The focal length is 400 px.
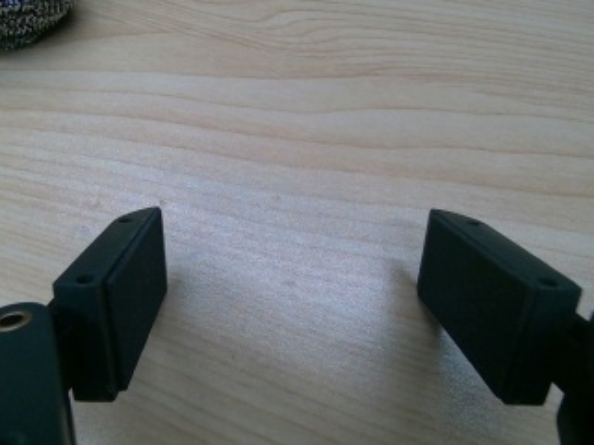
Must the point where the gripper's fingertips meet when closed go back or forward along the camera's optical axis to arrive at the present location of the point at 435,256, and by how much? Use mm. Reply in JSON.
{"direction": "back", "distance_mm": 23}

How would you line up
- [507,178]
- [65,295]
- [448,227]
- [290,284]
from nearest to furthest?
[65,295], [448,227], [290,284], [507,178]

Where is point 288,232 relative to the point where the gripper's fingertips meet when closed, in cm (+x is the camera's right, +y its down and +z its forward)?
(-0.1, -0.4, 0.2)

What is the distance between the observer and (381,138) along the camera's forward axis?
13.5cm

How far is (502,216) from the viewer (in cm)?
12.5

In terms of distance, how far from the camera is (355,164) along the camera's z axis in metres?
0.129

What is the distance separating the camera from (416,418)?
95 millimetres

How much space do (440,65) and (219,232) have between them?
10.5cm

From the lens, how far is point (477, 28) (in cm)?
16.7

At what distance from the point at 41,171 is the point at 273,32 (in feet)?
0.323

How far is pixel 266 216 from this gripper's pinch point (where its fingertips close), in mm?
12

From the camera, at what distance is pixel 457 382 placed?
10.0 centimetres

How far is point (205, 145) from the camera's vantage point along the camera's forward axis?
12.7 cm

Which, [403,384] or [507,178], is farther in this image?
[507,178]

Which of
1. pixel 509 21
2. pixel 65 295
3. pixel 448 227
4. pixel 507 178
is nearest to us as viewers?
pixel 65 295

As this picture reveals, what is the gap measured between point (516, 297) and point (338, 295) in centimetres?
4.6

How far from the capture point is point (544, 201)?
12.9cm

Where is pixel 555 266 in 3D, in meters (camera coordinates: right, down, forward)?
(0.072, 0.012, 0.119)

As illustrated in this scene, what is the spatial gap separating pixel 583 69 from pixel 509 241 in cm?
12.0

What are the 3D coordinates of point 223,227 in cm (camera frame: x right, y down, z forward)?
(-2.1, 0.1, 11.4)

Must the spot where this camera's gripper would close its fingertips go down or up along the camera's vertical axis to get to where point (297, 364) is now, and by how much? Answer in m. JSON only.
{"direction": "down", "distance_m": 0.028}

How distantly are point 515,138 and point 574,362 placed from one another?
94 mm

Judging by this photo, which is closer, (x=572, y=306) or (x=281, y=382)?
(x=572, y=306)

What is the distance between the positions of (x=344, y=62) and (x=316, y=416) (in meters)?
0.120

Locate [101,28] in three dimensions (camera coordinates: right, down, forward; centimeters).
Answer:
(-7.6, -7.6, 15.0)

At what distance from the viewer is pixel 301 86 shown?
0.143 meters

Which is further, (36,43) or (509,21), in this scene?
(509,21)
